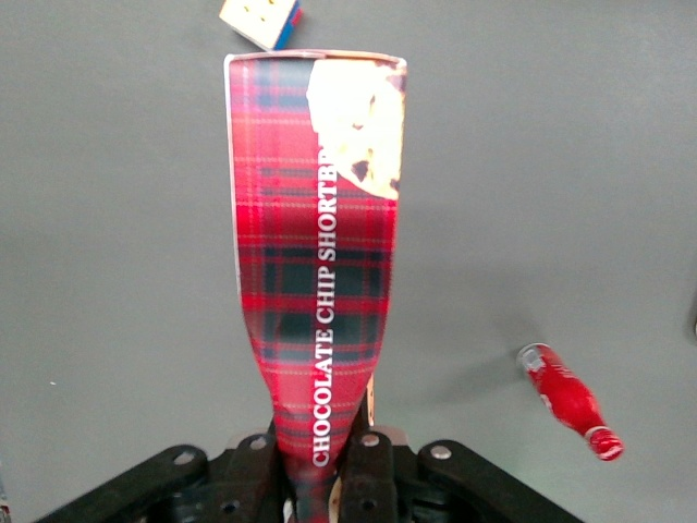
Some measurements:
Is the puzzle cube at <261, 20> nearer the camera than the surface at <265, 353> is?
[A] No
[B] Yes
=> A
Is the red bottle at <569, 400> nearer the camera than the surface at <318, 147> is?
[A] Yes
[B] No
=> B
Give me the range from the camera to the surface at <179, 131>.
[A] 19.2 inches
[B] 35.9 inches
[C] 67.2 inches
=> A
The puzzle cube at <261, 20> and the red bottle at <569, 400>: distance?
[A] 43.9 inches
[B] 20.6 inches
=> B
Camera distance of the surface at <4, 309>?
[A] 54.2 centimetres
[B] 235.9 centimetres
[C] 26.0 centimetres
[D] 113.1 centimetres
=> A
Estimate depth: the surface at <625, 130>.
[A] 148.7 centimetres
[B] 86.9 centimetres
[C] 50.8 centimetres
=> C
